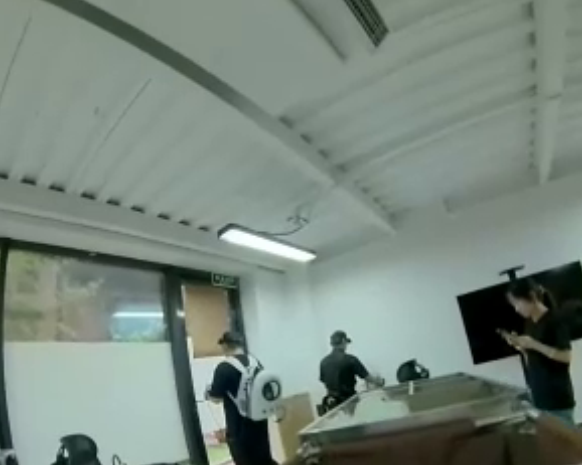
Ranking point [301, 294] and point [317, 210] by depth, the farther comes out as point [301, 294].
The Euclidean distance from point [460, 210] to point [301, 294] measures 2.28 m.
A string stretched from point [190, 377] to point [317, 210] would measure 2.21 m.
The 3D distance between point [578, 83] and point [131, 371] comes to 4.52 m.
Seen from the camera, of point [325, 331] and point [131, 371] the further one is point [325, 331].
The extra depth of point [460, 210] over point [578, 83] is 1.45 m.
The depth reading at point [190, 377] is 2.97 m.
